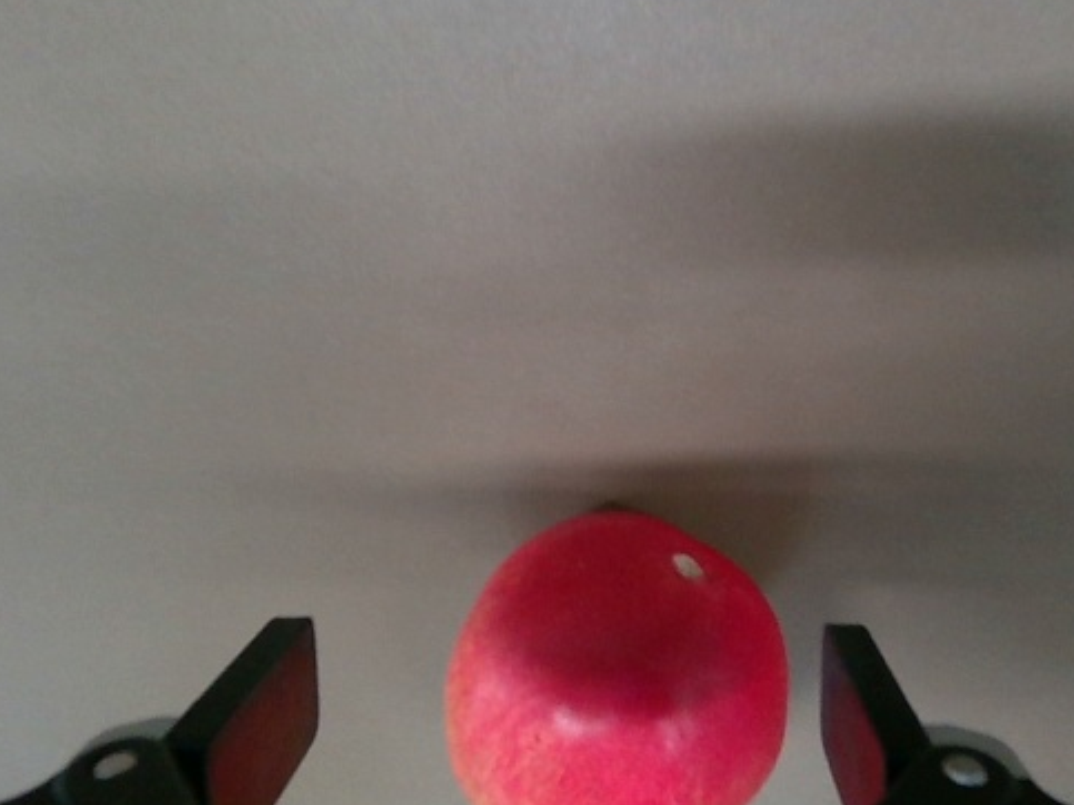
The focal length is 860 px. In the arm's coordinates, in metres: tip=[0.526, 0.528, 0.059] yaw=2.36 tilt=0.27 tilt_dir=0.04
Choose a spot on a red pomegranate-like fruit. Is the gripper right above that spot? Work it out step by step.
Red pomegranate-like fruit: pixel (617, 706)
Going straight down, the gripper lands at: (594, 593)
Offset right in the image ~ 0.008 m
Offset up in the image ~ -0.015 m
Image right, in the arm's axes = (cos(yaw), sin(yaw)) = (cos(2.36), sin(2.36)) = (-0.710, 0.704)
Image up, in the arm's axes = (-sin(yaw), cos(yaw)) = (-0.704, -0.710)
Move = offset right * image right + offset up * image up = 0.008 * (-0.710, 0.704) + (-0.015) * (-0.704, -0.710) = (0.005, 0.016) m
Target = tip + move = (0.526, 0.528) + (0.005, 0.016) = (0.531, 0.544) m
Length of the move = sqrt(0.005**2 + 0.016**2) = 0.017 m
Lined up (within 0.02 m)? 0.017 < 0.02, so yes
